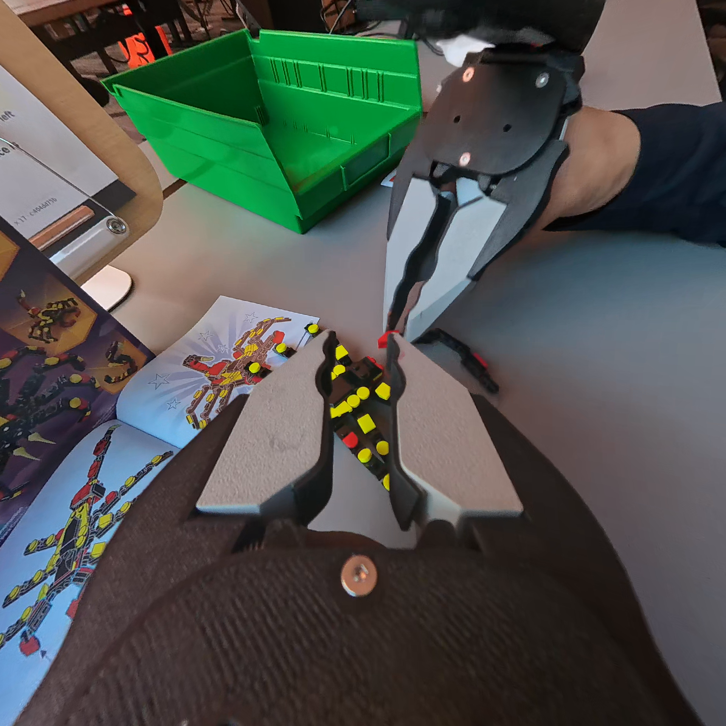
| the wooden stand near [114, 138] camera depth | 24.3 centimetres |
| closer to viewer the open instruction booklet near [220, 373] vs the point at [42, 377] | The point at [42, 377] |
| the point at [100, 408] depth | 20.5 centimetres |
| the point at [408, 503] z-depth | 7.3 centimetres |
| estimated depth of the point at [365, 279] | 27.5 centimetres |
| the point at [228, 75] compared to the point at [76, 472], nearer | The point at [76, 472] |
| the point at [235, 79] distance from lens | 43.0 centimetres |
